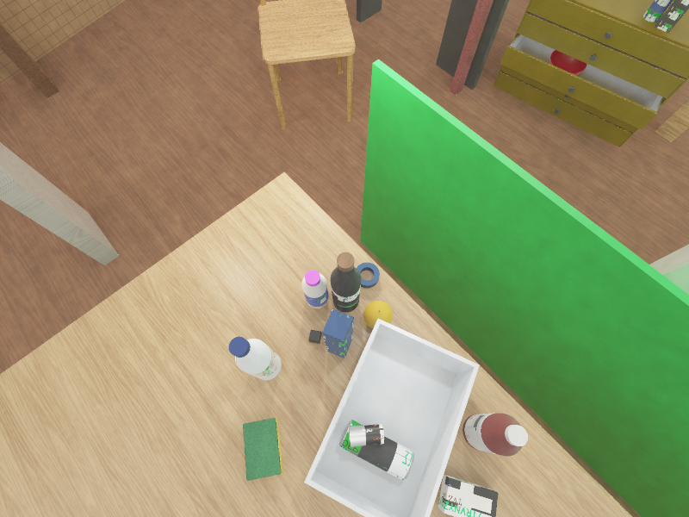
camera range to the sponge at pixel column 262, row 449 - 71.7 cm
direct distance the bottle at pixel column 315, row 289–the sponge at pixel column 262, row 449 - 31.7 cm
measured distance the battery at pixel column 366, row 435 to the spot at pixel column 250, row 57 - 243.3 cm
the spot at pixel column 40, row 333 camera distance - 171.8 cm
